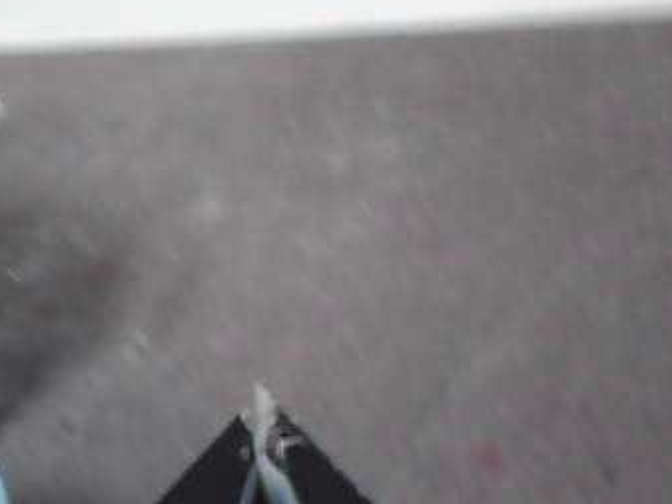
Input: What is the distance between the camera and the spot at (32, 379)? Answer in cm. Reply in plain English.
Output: Estimated at 37 cm.
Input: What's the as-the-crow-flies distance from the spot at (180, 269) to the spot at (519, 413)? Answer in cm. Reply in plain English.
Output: approx 19 cm
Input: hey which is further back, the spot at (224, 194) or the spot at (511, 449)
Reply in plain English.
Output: The spot at (224, 194) is farther.
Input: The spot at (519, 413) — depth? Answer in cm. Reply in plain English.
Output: It's roughly 33 cm from the lens.
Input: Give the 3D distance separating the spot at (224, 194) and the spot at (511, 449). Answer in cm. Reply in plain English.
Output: Looks like 25 cm.
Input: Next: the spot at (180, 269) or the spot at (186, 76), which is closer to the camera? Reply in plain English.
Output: Pretty sure it's the spot at (180, 269).
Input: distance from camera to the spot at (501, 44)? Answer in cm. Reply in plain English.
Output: 70 cm or so.
